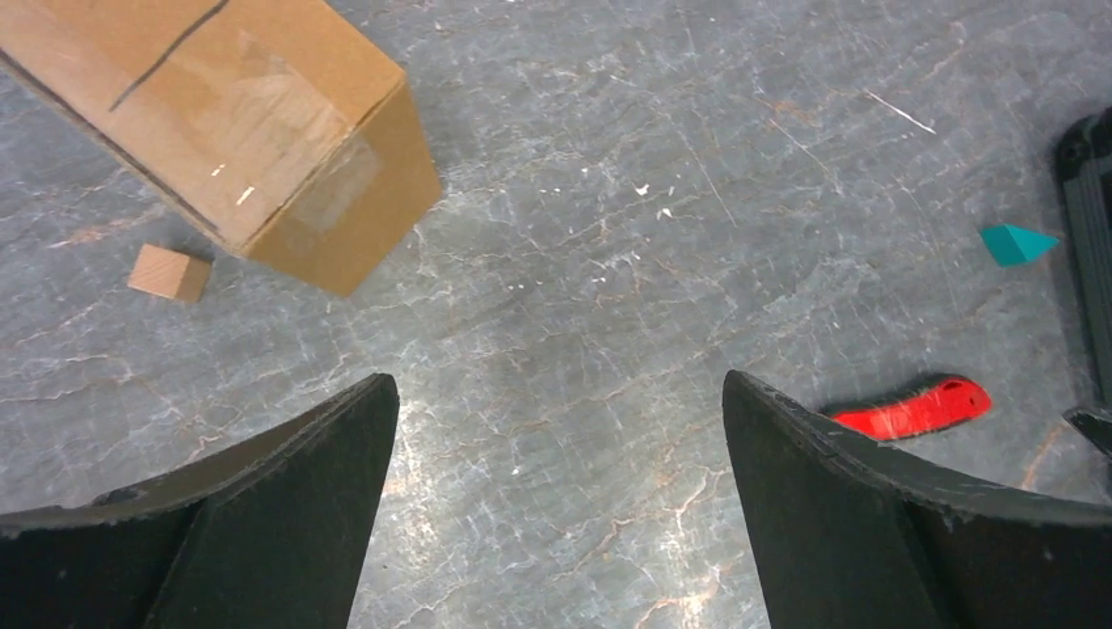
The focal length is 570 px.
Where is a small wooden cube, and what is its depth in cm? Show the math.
Position in the image: (169, 274)
Endpoints: (163, 296), (177, 250)
Span in the image = sqrt((177 - 163)^2 + (296 - 250)^2) = 48 px
Real span: about 3.1 cm
Depth = focal length * real span / span in the image = 570 * 3.1 / 48 = 36.8 cm
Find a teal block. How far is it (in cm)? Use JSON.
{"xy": [1019, 244], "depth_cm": 43.7}
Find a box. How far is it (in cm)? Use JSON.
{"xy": [249, 118], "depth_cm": 25.0}
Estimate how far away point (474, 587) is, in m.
0.392
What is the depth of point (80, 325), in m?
0.380
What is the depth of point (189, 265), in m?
0.366
